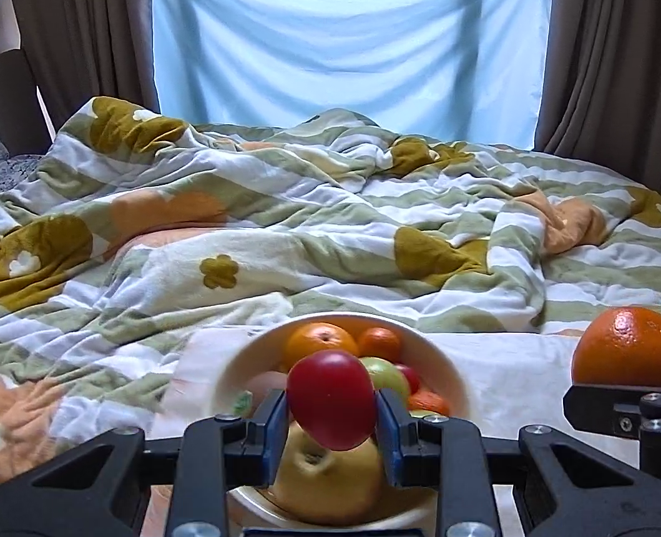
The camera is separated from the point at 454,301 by 64.8 cm.
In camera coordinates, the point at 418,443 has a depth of 10.4 cm.
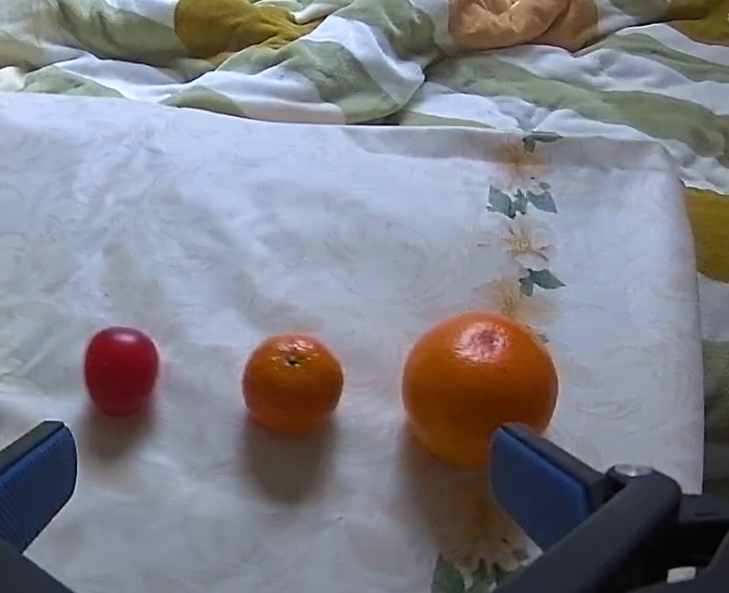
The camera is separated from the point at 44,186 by 32.3 cm.
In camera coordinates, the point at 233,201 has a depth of 32.5 cm.
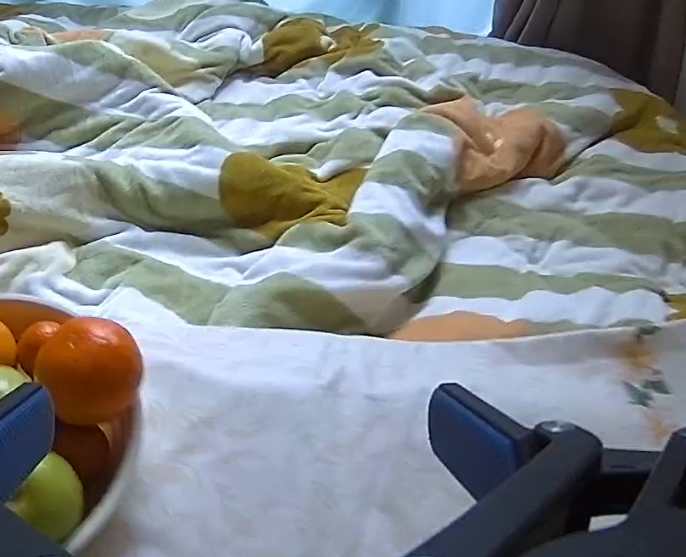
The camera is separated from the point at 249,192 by 72.7 cm.
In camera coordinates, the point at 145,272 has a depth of 67.1 cm.
